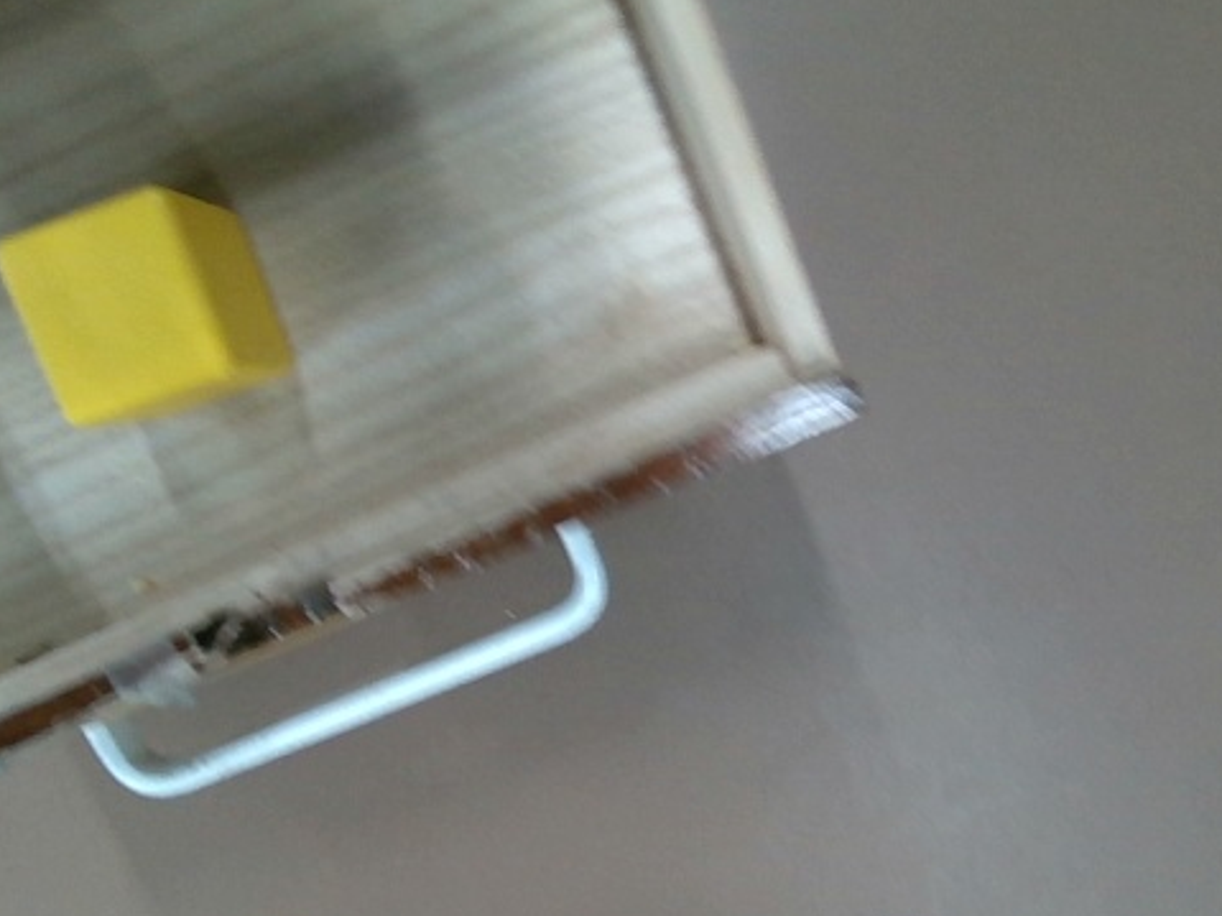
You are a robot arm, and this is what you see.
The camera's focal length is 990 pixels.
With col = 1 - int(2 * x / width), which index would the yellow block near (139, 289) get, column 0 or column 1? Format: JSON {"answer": "column 1"}
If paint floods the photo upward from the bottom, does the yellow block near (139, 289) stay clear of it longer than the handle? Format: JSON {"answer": "yes"}
